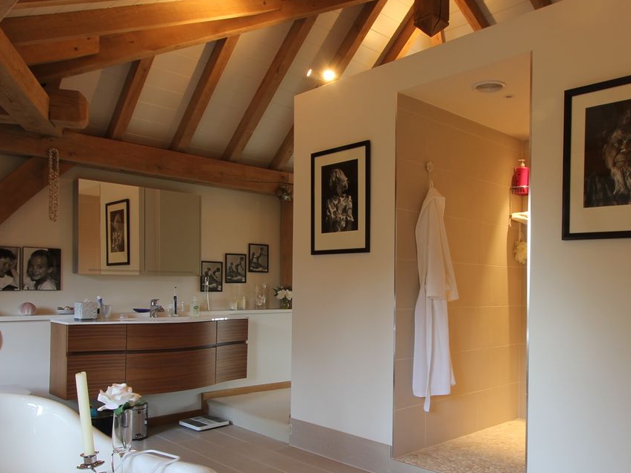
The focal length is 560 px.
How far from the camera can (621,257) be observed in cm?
251

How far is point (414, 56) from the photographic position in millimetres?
3561

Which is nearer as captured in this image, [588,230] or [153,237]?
[588,230]

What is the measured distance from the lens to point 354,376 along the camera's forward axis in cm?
367

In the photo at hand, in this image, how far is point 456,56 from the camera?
334cm

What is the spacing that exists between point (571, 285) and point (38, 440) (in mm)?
2688

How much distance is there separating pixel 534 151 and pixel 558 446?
1.49m

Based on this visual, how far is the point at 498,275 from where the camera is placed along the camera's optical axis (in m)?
4.25

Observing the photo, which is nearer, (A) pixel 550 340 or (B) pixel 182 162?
(A) pixel 550 340

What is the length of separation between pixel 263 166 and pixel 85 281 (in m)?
2.41

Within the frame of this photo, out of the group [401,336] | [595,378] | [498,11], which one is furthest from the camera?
[498,11]

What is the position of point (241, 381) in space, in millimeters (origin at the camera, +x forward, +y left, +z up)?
(5831, 773, -1539)

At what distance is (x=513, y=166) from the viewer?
4460 mm

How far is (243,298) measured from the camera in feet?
20.8

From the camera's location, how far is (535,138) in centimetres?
290

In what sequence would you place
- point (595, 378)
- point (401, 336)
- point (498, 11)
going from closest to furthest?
point (595, 378)
point (401, 336)
point (498, 11)

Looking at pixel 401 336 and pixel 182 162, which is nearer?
pixel 401 336

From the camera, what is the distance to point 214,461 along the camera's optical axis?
3.87m

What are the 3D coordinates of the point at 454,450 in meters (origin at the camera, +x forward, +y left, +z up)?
(3.59, -0.93, -1.43)

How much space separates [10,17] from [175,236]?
2.56 meters

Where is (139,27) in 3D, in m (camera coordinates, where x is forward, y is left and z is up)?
(3.89, 1.12, 1.33)

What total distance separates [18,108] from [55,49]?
0.48m

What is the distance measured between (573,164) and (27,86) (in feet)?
10.3
